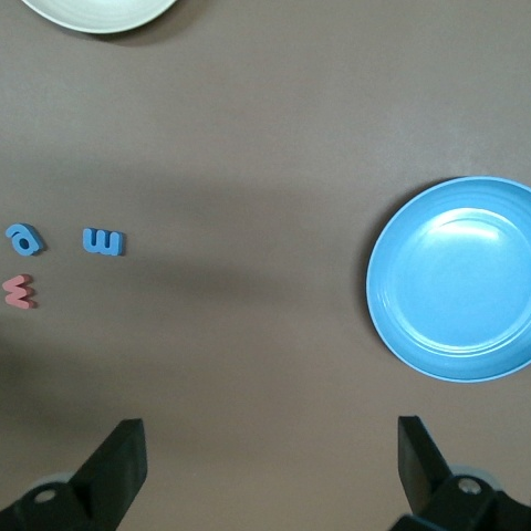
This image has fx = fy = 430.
For horizontal centring in the image, the small blue letter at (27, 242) has to move to the right.
Horizontally, the gripper falls on this side of the blue plate at (474, 270) in the photo: left
